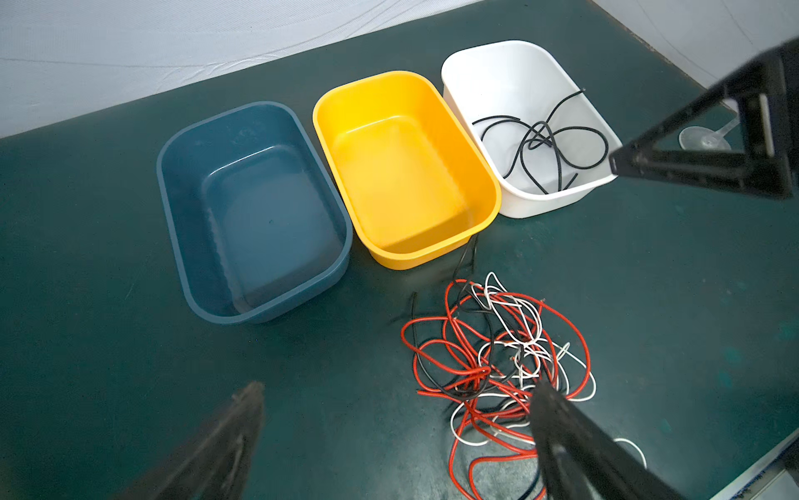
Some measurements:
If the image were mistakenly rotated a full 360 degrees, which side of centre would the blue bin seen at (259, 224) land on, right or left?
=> left
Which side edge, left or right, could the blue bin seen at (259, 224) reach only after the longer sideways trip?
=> right
